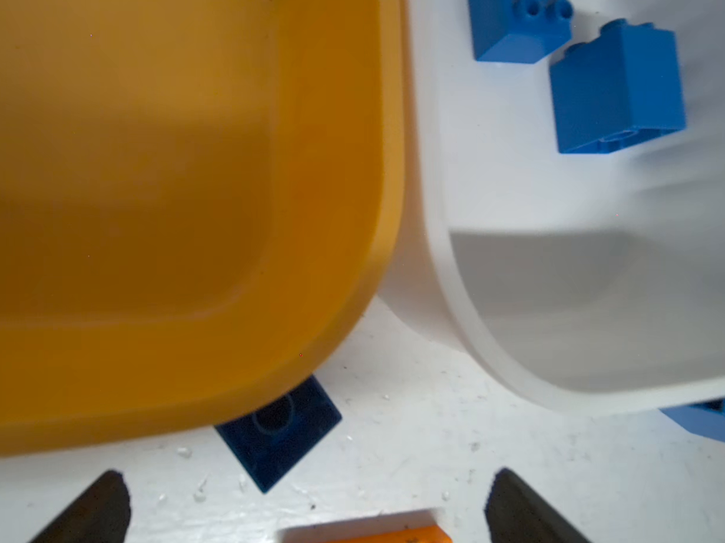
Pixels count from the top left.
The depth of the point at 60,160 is 4.5 inches.
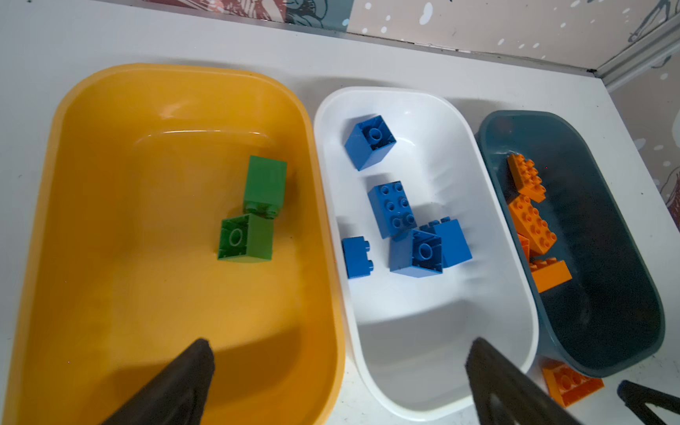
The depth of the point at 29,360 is 5.2 inches.
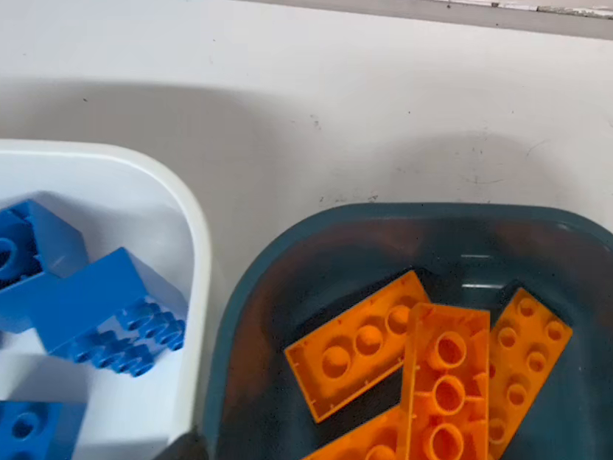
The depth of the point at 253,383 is 8.1 inches.
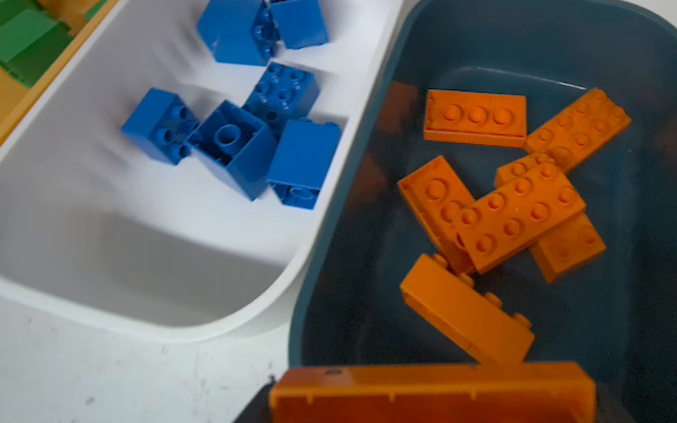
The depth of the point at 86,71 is 10.5 inches.
